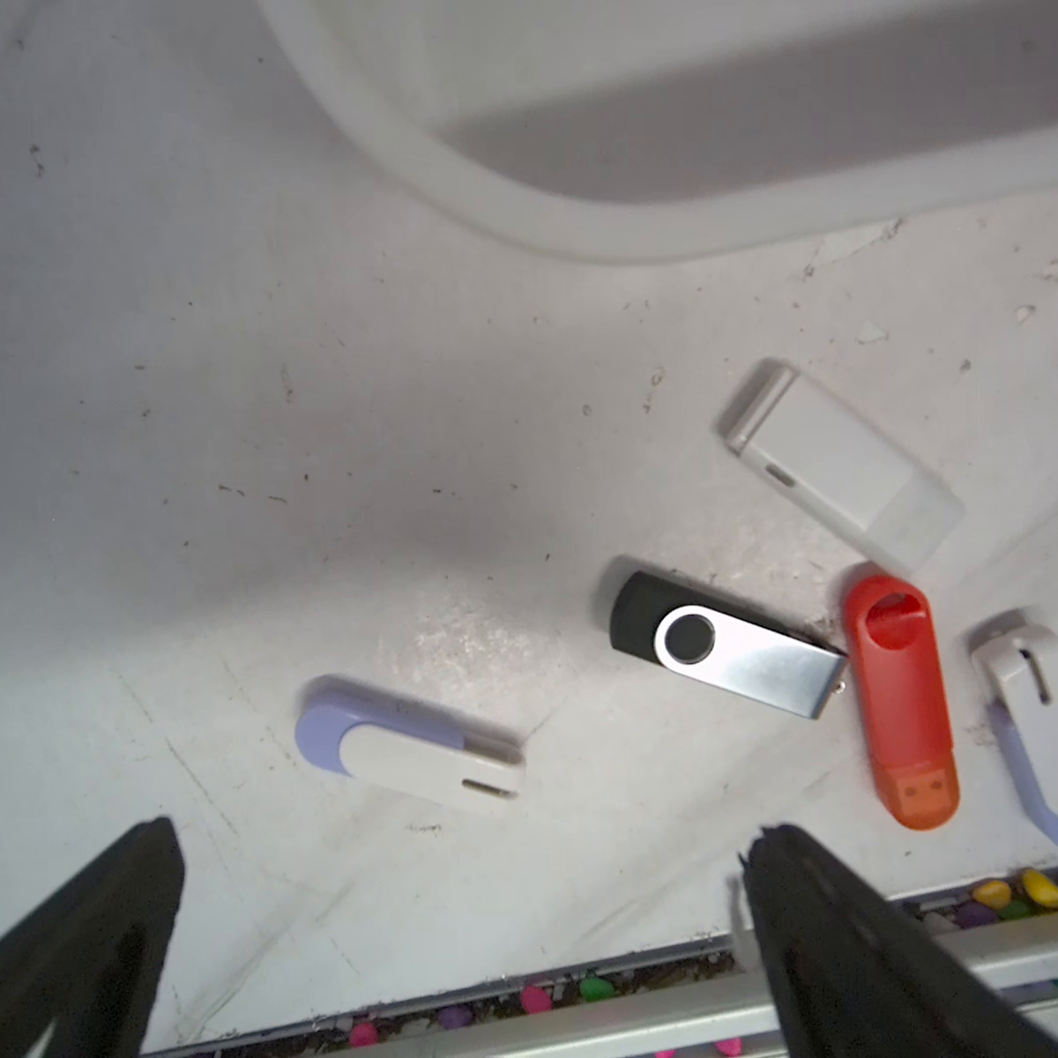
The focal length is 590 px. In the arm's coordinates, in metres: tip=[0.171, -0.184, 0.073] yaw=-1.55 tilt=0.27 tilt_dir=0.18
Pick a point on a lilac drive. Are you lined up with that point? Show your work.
Lilac drive: at (410, 757)
Going straight down, the gripper lands at: (486, 679)
Gap right in the picture ≈ -0.019 m
Gap up in the picture ≈ -0.019 m
Picture right, in the arm's axes = (cos(yaw), sin(yaw)) = (cos(-1.55), sin(-1.55)) = (0.021, -1.000)
Picture up, in the arm's axes = (-sin(yaw), cos(yaw)) = (1.000, 0.021)
Move = gap right * picture right + gap up * picture up = -0.019 * (0.021, -1.000) + (-0.019) * (1.000, 0.021) = (-0.019, 0.019) m
New position = tip + move = (0.171, -0.184) + (-0.019, 0.019) = (0.152, -0.165) m
Distance to move = sqrt((-0.019)^2 + 0.019^2) = 0.027 m
Lined up (within 0.02 m)? 0.027 >= 0.02, so no
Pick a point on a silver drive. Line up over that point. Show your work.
Silver drive: at (725, 656)
Going straight down, the gripper lands at: (486, 679)
Gap right in the picture ≈ 0.056 m
Gap up in the picture ≈ 0.011 m
Picture right, in the arm's axes = (cos(yaw), sin(yaw)) = (cos(-1.55), sin(-1.55)) = (0.021, -1.000)
Picture up, in the arm's axes = (-sin(yaw), cos(yaw)) = (1.000, 0.021)
Move = gap right * picture right + gap up * picture up = 0.056 * (0.021, -1.000) + 0.011 * (1.000, 0.021) = (0.012, -0.056) m
New position = tip + move = (0.171, -0.184) + (0.012, -0.056) = (0.183, -0.240) m
Distance to move = sqrt(0.012^2 + (-0.056)^2) = 0.057 m
Lined up already (within 0.02 m)? 0.057 >= 0.02, so no
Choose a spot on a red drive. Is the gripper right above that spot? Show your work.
Red drive: at (899, 700)
Going straight down, the gripper lands at: (486, 679)
Gap right in the picture ≈ 0.100 m
Gap up in the picture ≈ 0.000 m
Picture right, in the arm's axes = (cos(yaw), sin(yaw)) = (cos(-1.55), sin(-1.55)) = (0.021, -1.000)
Picture up, in the arm's axes = (-sin(yaw), cos(yaw)) = (1.000, 0.021)
Move = gap right * picture right + gap up * picture up = 0.100 * (0.021, -1.000) + 0.000 * (1.000, 0.021) = (0.002, -0.100) m
New position = tip + move = (0.171, -0.184) + (0.002, -0.100) = (0.173, -0.284) m
Distance to move = sqrt(0.002^2 + (-0.100)^2) = 0.100 m
Lined up (within 0.02 m)? 0.100 >= 0.02, so no
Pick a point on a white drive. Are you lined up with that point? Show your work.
White drive: at (838, 468)
Going straight down, the gripper lands at: (486, 679)
Gap right in the picture ≈ 0.078 m
Gap up in the picture ≈ 0.052 m
Picture right, in the arm's axes = (cos(yaw), sin(yaw)) = (cos(-1.55), sin(-1.55)) = (0.021, -1.000)
Picture up, in the arm's axes = (-sin(yaw), cos(yaw)) = (1.000, 0.021)
Move = gap right * picture right + gap up * picture up = 0.078 * (0.021, -1.000) + 0.052 * (1.000, 0.021) = (0.054, -0.077) m
New position = tip + move = (0.171, -0.184) + (0.054, -0.077) = (0.225, -0.261) m
Distance to move = sqrt(0.054^2 + (-0.077)^2) = 0.094 m
Lined up (within 0.02 m)? 0.094 >= 0.02, so no
